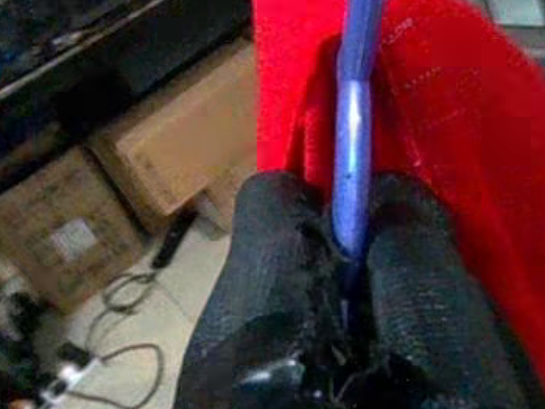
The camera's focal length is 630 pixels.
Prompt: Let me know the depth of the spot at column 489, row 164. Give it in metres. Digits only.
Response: 0.097

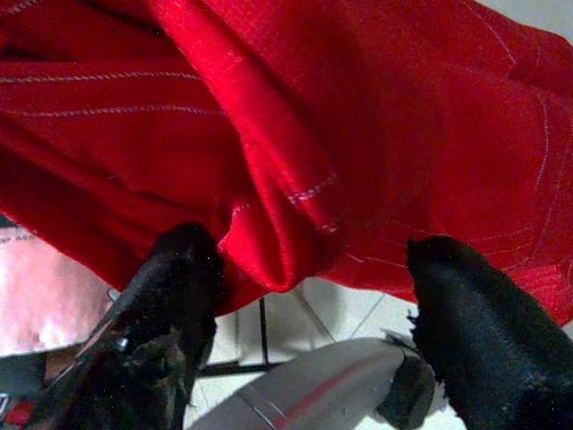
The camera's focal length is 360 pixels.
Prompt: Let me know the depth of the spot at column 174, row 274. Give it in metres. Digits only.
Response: 0.073

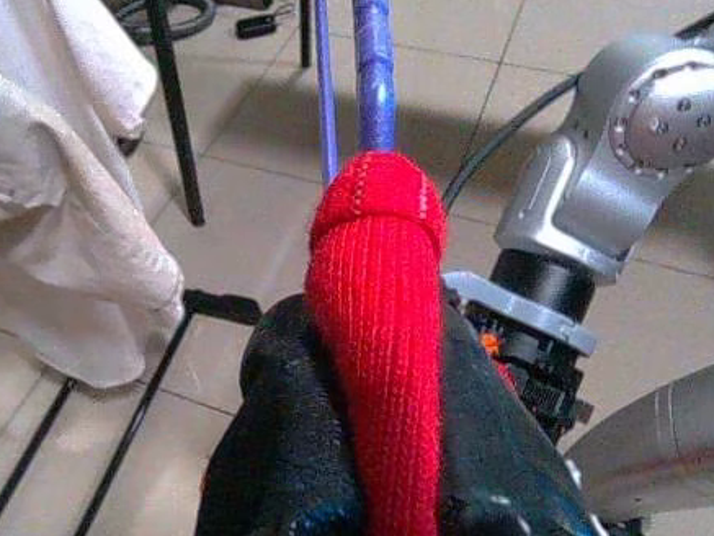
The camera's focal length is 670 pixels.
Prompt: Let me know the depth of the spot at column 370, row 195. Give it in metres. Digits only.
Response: 0.073

